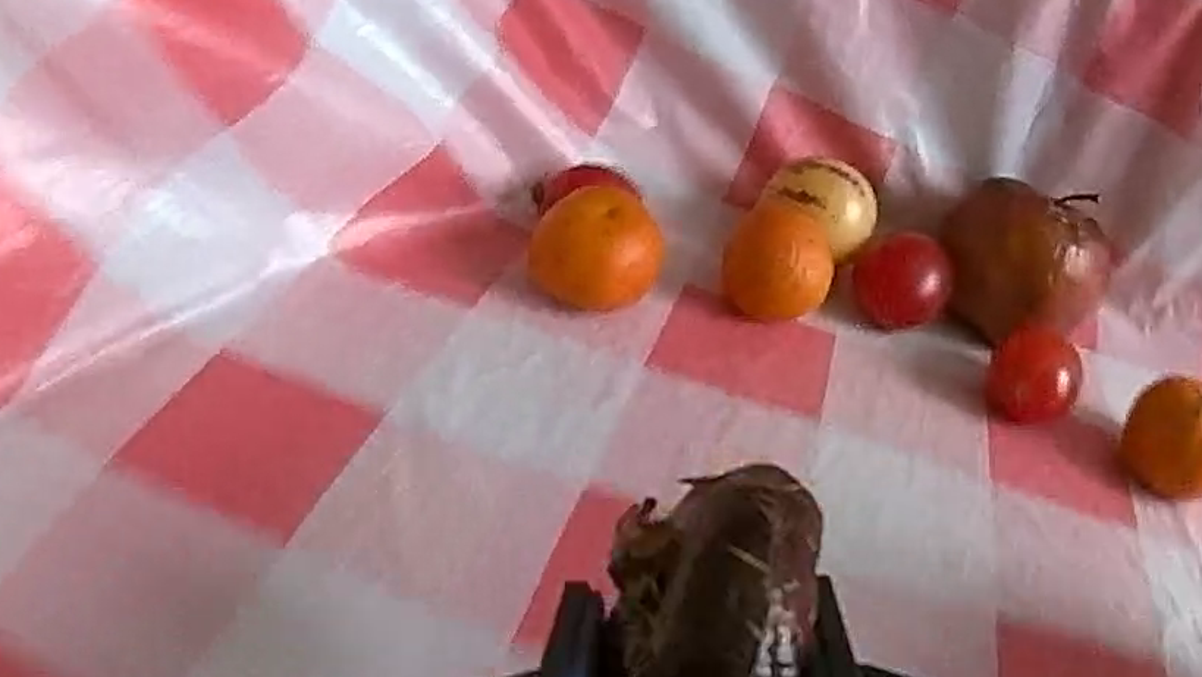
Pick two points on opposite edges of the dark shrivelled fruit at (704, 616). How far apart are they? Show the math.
Physical size ≈ 2.4 cm
Edge pixels: (612, 610), (814, 625)
Apparent size = √((814 − 612)² + (625 − 610)²) = 203 px
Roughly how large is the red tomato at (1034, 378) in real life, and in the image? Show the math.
Physical size ≈ 3.2 cm
Edge pixels: (1034, 328), (1034, 422)
Apparent size = 422 − 328 = 94 px
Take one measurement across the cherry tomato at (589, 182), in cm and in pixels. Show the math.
Physical size ≈ 3.4 cm
Edge pixels: (533, 191), (627, 176)
Apparent size = √((627 − 533)² + (191 − 176)²) = 95 px
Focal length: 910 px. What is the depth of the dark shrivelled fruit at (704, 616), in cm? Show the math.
Distance from the camera = focal length × physical size / apparent size = 910 × 2.4 / 203 = 10.8 cm
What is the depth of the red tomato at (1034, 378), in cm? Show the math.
Distance from the camera = focal length × physical size / apparent size = 910 × 3.2 / 94 = 31.0 cm
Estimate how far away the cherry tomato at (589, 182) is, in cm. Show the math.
Distance from the camera = focal length × physical size / apparent size = 910 × 3.4 / 95 = 32.6 cm
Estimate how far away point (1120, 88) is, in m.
0.314
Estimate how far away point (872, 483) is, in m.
0.258
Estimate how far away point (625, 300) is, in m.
0.283
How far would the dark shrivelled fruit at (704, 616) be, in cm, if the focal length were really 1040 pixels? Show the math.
Distance from the camera = focal length × physical size / apparent size = 1040 × 2.4 / 203 = 12.3 cm
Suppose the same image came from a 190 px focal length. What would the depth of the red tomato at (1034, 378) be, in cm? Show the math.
Distance from the camera = focal length × physical size / apparent size = 190 × 3.2 / 94 = 6.5 cm
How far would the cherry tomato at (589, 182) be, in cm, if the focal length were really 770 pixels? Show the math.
Distance from the camera = focal length × physical size / apparent size = 770 × 3.4 / 95 = 27.6 cm
